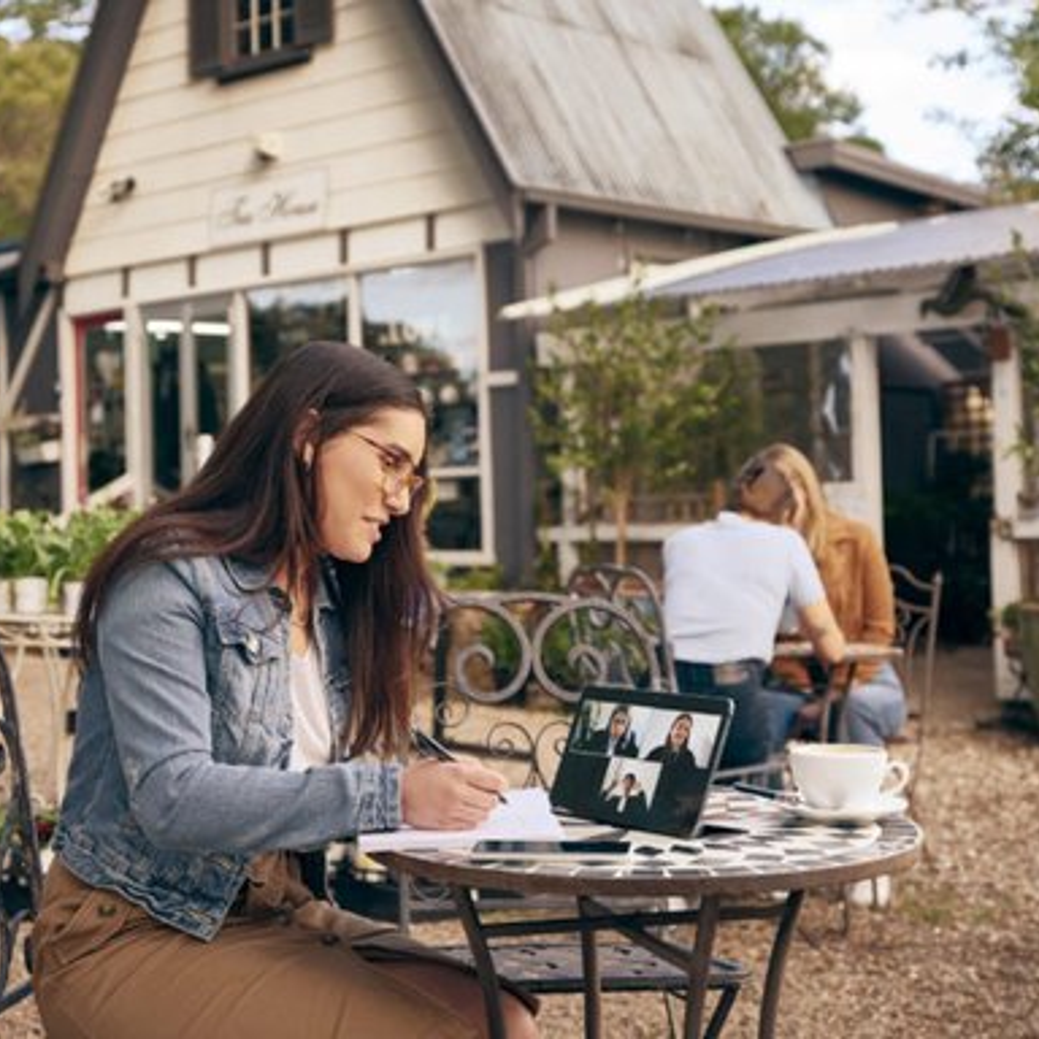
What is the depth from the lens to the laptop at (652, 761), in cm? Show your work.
Edges: (567, 732), (718, 767)
Actual span parallel to the image plane ≈ 21.5 cm
Span in pixels = sqrt((718 - 567)^2 + (767 - 732)^2) = 155 px
Focal length ≈ 1810 px
Distance from the camera = focal length * actual span / span in pixels = 1810 * 21.5 / 155 = 251.1 cm
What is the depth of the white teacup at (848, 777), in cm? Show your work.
Edges: (789, 777), (909, 777)
Actual span parallel to the image plane ≈ 17.8 cm
Span in pixels = 909 - 789 = 120 px
Distance from the camera = focal length * actual span / span in pixels = 1810 * 17.8 / 120 = 268.5 cm
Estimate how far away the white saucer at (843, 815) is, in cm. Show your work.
Edges: (793, 814), (908, 804)
Actual span parallel to the image plane ≈ 17.1 cm
Span in pixels = sqrt((908 - 793)^2 + (814 - 804)^2) = 115 px
Distance from the camera = focal length * actual span / span in pixels = 1810 * 17.1 / 115 = 269.1 cm
